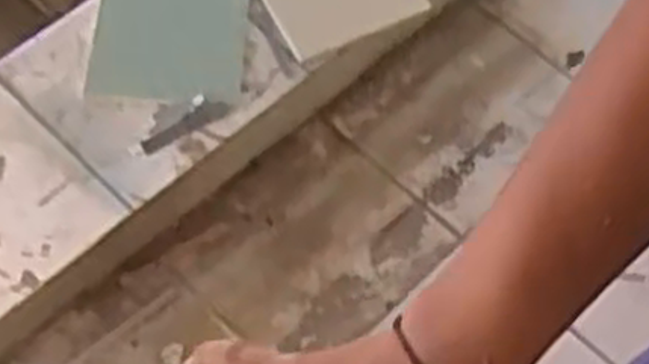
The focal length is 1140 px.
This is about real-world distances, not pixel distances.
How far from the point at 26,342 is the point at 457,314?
1101 millimetres

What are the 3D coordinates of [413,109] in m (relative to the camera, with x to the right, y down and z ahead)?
(0.127, -0.103, 1.613)

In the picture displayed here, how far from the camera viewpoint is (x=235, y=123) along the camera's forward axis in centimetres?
149.0

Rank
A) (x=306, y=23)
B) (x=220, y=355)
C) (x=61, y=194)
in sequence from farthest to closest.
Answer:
(x=306, y=23) → (x=61, y=194) → (x=220, y=355)

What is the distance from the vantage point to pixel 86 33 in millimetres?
1558

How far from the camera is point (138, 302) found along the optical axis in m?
1.494

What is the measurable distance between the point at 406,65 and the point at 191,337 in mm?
482

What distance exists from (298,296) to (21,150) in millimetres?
399

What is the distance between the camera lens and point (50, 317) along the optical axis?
4.826 feet

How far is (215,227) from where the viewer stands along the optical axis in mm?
1521

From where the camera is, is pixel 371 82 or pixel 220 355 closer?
pixel 220 355

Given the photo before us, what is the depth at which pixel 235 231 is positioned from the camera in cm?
151.5

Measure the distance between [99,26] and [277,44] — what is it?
0.789ft

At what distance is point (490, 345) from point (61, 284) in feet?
3.577

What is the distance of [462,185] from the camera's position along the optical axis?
157.3cm

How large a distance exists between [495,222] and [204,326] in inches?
42.60

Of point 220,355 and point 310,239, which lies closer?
point 220,355

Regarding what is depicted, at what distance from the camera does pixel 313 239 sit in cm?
151.2

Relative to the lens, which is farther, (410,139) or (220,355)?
(410,139)

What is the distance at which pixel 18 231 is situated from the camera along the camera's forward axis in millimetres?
1428

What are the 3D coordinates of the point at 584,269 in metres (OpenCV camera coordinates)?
(0.103, 0.035, 0.444)

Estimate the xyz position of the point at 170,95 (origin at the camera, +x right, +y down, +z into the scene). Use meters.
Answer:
(-0.209, -0.117, 1.573)

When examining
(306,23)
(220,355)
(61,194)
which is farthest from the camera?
(306,23)
